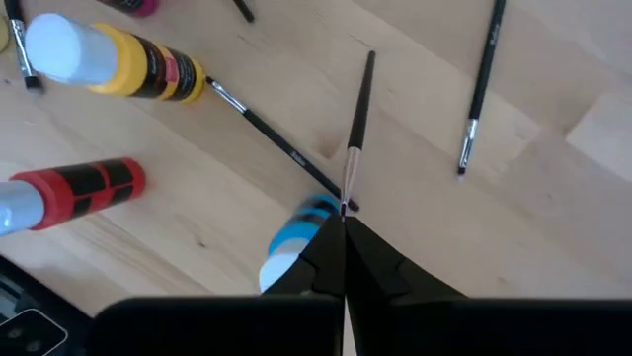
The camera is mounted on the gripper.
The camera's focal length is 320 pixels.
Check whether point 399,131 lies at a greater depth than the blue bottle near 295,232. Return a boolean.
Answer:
True
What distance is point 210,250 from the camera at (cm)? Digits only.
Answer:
24.9
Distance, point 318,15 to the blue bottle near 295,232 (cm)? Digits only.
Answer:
14.3
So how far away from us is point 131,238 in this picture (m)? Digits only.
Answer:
0.258
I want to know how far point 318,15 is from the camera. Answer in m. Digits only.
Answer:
0.209
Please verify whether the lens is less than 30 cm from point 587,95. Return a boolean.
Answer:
True
